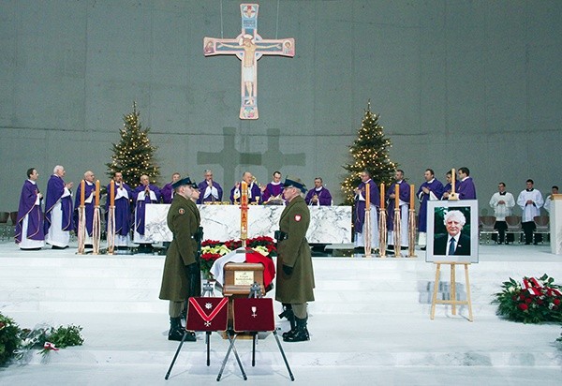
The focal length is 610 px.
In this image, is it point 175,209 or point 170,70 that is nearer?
point 175,209

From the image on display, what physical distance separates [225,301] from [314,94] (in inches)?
522

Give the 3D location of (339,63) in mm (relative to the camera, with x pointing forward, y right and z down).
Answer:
(18422, 1771, -3925)

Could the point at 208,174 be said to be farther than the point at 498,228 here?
No

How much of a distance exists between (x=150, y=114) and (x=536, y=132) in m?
11.1

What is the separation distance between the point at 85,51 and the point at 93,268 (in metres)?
9.84

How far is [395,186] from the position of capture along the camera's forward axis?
1130 centimetres

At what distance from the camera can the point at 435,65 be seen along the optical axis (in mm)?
18156

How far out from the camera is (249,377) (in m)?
5.88

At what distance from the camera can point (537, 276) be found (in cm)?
996

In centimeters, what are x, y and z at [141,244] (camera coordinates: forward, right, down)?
(1367, -312, 117)

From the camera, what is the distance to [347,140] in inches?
719

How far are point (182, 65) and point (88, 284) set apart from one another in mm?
10096

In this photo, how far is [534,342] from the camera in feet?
22.9

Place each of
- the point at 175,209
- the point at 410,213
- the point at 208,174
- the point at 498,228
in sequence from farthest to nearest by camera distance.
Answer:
the point at 498,228, the point at 208,174, the point at 410,213, the point at 175,209

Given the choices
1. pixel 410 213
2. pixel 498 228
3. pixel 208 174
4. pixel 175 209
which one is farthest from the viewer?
pixel 498 228

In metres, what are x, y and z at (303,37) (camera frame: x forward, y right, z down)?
(18.41, 0.67, -4.71)

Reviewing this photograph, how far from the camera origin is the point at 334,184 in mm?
18094

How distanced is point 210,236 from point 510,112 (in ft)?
34.0

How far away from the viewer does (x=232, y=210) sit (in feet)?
38.5

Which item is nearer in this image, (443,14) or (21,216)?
(21,216)

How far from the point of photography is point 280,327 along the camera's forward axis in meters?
7.92

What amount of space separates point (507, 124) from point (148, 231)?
11.0 metres
